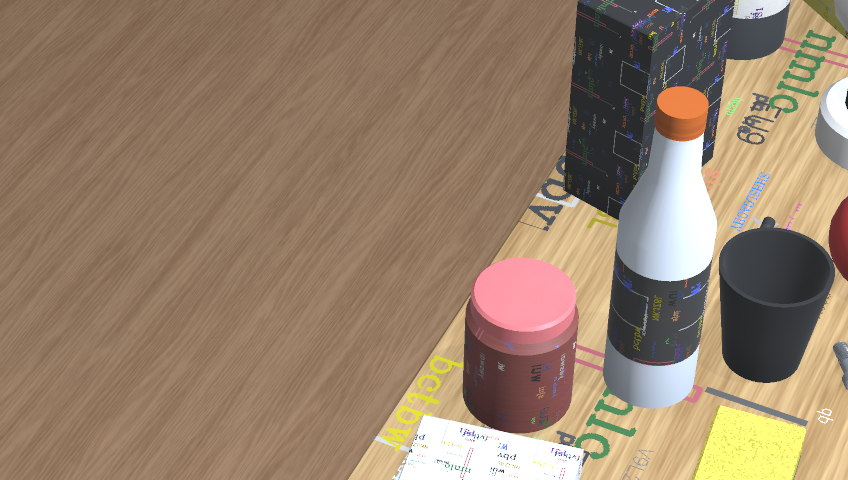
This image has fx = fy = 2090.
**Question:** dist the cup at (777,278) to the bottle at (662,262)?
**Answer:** 0.15 meters

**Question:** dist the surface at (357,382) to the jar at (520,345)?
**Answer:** 1.19 meters

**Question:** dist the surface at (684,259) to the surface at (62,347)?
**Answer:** 1.37 meters

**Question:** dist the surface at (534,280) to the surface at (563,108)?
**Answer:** 1.55 meters

